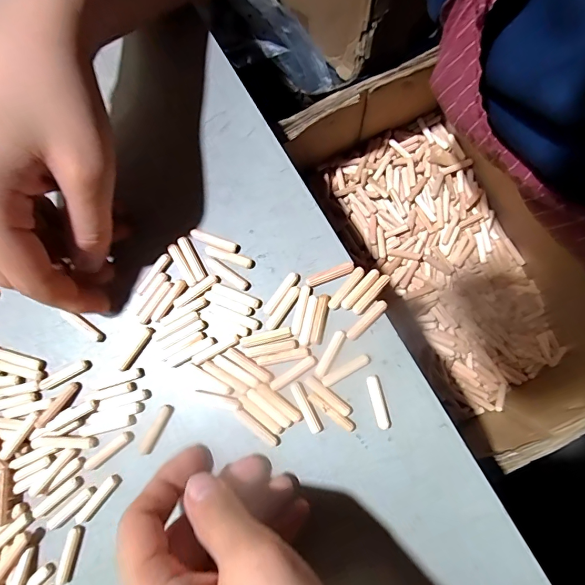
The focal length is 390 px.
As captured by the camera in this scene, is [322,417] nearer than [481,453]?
Yes

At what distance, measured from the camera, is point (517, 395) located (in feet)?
1.171

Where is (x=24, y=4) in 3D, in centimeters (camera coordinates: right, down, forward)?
(-11.5, -12.3, 16.9)

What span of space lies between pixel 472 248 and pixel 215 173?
24.2cm

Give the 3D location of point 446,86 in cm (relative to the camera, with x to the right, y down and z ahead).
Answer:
(9.8, -13.1, 25.1)

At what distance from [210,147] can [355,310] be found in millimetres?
139

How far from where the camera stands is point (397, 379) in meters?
0.225

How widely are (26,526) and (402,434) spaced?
21.6 cm

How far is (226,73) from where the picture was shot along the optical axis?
0.260 metres

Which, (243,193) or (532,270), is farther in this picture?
(532,270)

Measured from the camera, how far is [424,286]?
348 millimetres

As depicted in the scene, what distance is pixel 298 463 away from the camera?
0.219 metres

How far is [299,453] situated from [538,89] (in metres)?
0.242

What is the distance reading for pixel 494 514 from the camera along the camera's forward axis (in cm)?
20.9

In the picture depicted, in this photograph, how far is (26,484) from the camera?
0.221 m

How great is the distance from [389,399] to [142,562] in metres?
0.140

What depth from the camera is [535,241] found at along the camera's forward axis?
13.97 inches

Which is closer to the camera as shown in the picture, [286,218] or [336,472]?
[336,472]

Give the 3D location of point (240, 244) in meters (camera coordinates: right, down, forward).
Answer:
(-0.032, -0.029, 0.241)

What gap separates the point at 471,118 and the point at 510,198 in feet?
0.513

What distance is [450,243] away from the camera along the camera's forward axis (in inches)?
14.20

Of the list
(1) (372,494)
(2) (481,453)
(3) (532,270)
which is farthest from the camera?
(3) (532,270)

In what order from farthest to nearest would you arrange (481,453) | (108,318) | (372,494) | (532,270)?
(532,270), (481,453), (108,318), (372,494)
